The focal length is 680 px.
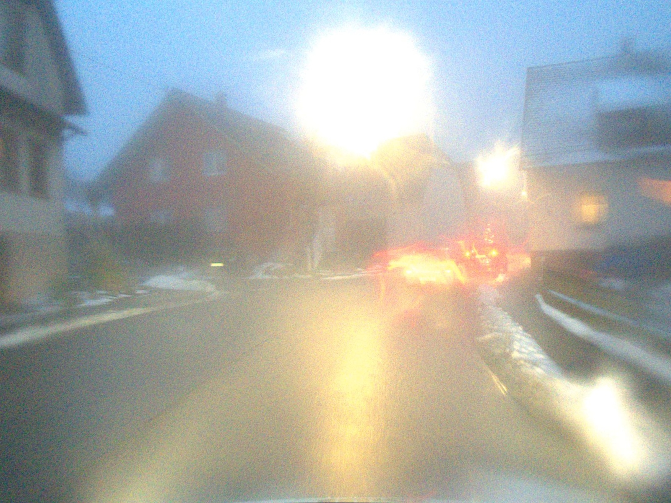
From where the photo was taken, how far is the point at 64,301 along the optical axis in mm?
16085

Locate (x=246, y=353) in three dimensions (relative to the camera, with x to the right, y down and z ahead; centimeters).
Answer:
(-128, 140, 976)

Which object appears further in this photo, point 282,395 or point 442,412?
point 282,395

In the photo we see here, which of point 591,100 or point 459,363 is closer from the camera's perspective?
point 459,363

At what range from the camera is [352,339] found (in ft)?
38.0

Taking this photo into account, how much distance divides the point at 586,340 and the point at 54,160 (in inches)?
551

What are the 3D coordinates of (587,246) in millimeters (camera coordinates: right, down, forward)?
(9938, -192, 26722)

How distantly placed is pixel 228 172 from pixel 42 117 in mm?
19309

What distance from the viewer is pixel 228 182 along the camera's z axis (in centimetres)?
3575

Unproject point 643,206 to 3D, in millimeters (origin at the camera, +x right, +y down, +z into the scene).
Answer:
(11783, -1627, 25927)

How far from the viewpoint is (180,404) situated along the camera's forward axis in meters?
6.59

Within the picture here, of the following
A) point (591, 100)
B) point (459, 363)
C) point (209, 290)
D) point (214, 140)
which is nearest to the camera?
point (459, 363)

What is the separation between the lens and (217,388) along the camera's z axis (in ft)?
23.7

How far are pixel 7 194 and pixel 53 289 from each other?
3217mm

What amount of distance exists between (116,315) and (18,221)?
4.11 m

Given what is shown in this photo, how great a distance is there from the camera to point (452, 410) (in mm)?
6620

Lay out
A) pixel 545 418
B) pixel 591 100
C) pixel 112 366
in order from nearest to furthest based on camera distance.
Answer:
pixel 545 418 → pixel 112 366 → pixel 591 100

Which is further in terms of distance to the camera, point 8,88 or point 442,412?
point 8,88

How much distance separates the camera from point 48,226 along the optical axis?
1748 cm

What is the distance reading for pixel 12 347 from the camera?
10112mm

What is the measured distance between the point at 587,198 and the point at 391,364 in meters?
20.3

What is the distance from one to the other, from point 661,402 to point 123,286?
15.7 m

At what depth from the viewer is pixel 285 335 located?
11.6 metres
